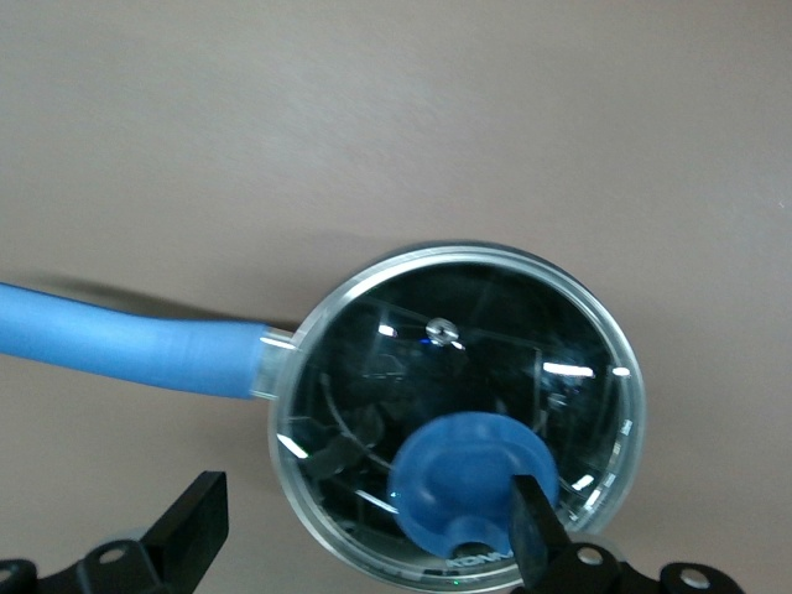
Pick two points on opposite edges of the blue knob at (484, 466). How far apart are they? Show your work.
True size ≈ 6.1 cm
Opposite edges: (415, 545), (522, 424)
Size in the image = √((522 − 415)² + (545 − 424)²) = 162 px
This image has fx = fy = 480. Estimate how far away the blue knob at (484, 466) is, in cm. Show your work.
Distance from the camera = focal length × true size / size in the image = 480 × 6.1 / 162 = 18.1 cm
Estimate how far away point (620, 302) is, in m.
0.304
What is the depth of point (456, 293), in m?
0.218
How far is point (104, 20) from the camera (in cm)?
26.6
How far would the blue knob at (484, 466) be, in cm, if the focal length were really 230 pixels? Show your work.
Distance from the camera = focal length × true size / size in the image = 230 × 6.1 / 162 = 8.7 cm
